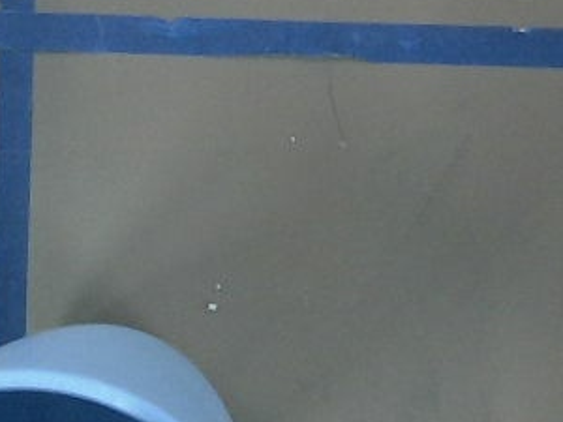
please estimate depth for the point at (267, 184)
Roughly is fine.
9 inches
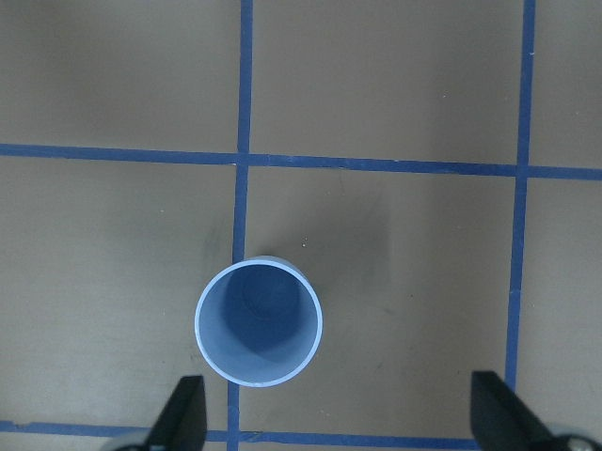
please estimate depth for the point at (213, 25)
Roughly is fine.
14 inches
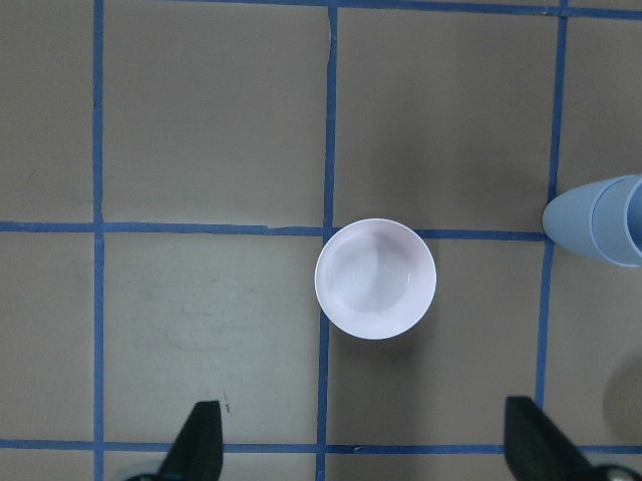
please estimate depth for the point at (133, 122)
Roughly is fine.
19 inches
